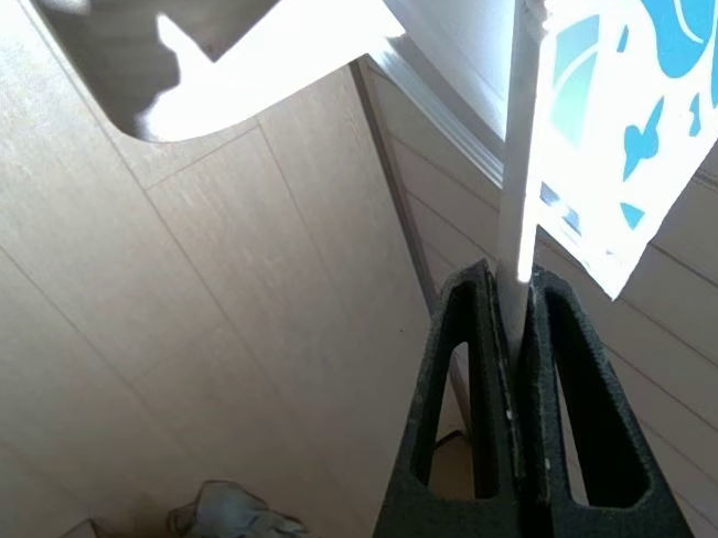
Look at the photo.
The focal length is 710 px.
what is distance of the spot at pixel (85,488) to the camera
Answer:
I'd say 4.3 feet.
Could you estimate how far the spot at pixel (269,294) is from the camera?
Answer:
4.2 feet from the camera.
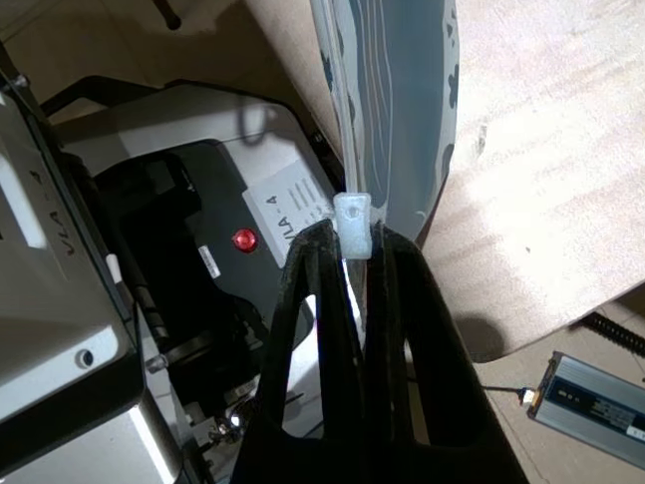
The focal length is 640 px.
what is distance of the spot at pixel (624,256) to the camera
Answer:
I'd say 0.7 feet.
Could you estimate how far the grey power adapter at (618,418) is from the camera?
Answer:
2.9 feet from the camera.
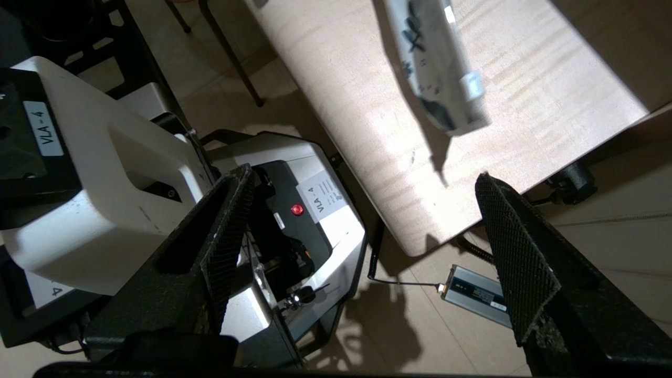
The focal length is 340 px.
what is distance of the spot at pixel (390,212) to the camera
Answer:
I'd say 0.9 feet.
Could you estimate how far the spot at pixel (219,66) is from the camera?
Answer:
4.0 feet from the camera.
